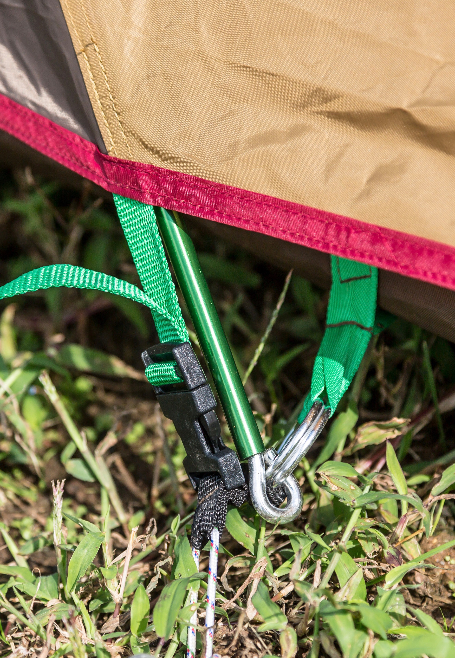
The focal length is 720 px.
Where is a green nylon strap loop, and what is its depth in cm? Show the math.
Location: (344, 331)
Edge pixels: (300, 422), (360, 262)
Span in pixels = sqrt((360 - 300)^2 + (422 - 262)^2) = 171 px
True span ≈ 7.4 cm
Depth = focal length * true span / span in pixels = 720 * 7.4 / 171 = 31.2 cm
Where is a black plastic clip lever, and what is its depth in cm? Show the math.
Location: (194, 416)
Edge pixels: (164, 343), (229, 489)
Span in pixels = sqrt((229 - 164)^2 + (489 - 343)^2) = 160 px
True span ≈ 6.3 cm
Depth = focal length * true span / span in pixels = 720 * 6.3 / 160 = 28.4 cm
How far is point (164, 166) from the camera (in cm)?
29.3
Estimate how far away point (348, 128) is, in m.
0.27
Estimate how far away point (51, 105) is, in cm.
32.2
